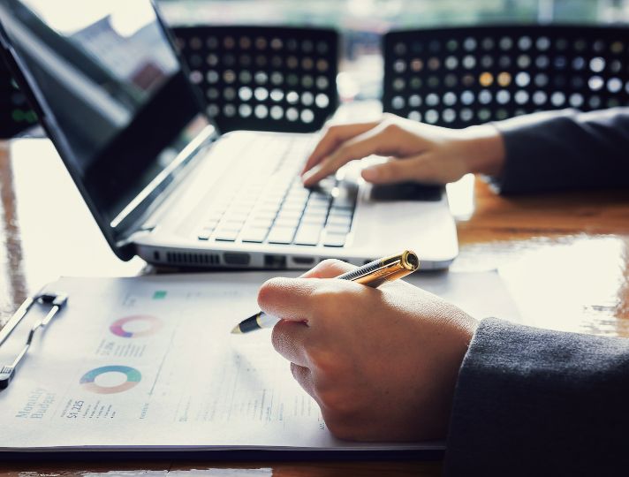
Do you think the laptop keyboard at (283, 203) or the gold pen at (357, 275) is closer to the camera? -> gold pen
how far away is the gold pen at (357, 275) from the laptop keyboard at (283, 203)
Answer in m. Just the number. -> 0.20
